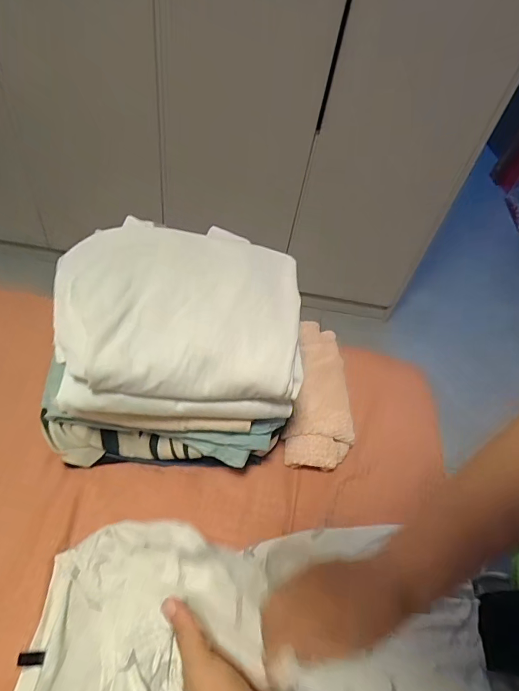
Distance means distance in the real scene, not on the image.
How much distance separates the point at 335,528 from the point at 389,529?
3.02 inches

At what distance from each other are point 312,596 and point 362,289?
4.313ft

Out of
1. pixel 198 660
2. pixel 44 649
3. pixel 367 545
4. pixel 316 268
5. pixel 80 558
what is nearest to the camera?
pixel 198 660

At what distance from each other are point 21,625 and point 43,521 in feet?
0.356

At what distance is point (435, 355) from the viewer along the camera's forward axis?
5.660 feet

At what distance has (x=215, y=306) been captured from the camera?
47.8 cm

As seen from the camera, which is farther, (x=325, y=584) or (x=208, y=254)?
(x=208, y=254)

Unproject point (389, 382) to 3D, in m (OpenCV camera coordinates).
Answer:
(0.242, 0.068, 0.760)

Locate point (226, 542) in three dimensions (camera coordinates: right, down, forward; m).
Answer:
(-0.042, 0.254, 0.526)

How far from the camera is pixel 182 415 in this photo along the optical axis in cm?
47.4

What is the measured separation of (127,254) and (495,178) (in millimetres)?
2588

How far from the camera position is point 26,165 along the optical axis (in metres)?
1.351

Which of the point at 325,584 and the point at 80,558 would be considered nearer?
the point at 325,584

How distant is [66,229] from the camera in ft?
4.997

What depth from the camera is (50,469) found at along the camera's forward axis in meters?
0.553

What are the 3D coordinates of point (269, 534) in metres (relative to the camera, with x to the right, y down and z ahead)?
(0.013, 0.251, 0.543)

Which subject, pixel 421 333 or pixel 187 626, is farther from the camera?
pixel 421 333

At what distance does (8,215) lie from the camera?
1.521 m

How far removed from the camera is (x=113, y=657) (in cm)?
44.6

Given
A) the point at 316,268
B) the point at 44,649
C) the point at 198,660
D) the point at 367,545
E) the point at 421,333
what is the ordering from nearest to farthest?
the point at 198,660 → the point at 44,649 → the point at 367,545 → the point at 316,268 → the point at 421,333

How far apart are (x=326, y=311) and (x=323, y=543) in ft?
3.909

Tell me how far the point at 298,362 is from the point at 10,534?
0.412 meters

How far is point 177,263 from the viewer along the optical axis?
482 millimetres
